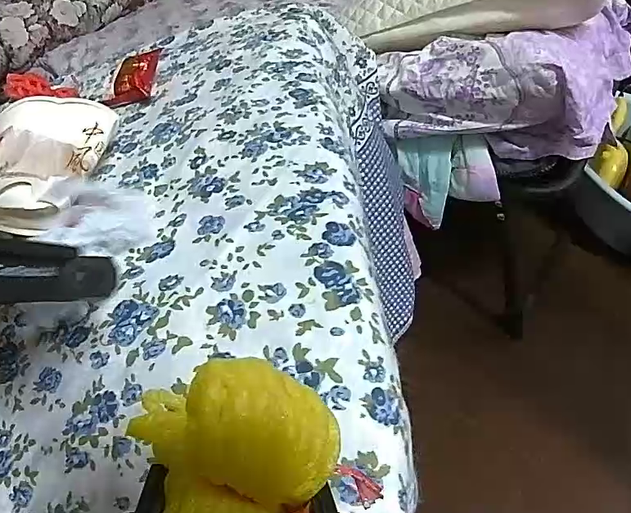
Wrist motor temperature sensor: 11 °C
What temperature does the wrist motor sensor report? The wrist motor sensor reports 11 °C.
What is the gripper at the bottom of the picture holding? It is holding a soft, bright yellow object with a textured surface.
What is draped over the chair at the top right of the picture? It is a light purple patterned cloth.
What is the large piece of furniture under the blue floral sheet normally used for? Sleeping or resting
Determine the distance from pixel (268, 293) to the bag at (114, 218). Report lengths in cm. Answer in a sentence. The distance of pixel (268, 293) from the bag at (114, 218) is about 9.6 cm.
